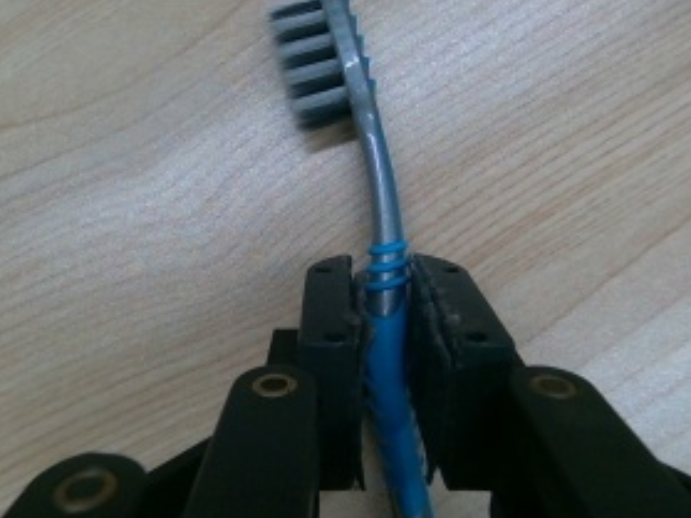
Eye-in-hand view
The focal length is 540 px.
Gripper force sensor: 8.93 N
Estimate the real-world distance between the spot at pixel (323, 65) and the spot at pixel (288, 402). [centimetres] Answer in JSON. -> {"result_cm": 7.0}
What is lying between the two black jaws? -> A blue and grey toothbrush is between the jaws.
How far is the spot at pixel (13, 387) from the toothbrush at pixel (375, 184) (centimetres)? Answer in JSON. -> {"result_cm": 8.9}
Checking: how far is the toothbrush at pixel (375, 184) from my camera right now (centimetres)? Answer in JSON. -> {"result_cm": 10.4}
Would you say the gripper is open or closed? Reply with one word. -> Closed
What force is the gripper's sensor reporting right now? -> The gripper force sensor reads 8.93 N.
From this vantage point, how far off is the spot at pixel (288, 402) (centimetres)? Answer in JSON. -> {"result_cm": 6.8}
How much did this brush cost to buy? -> I can't tell the price from a photo.
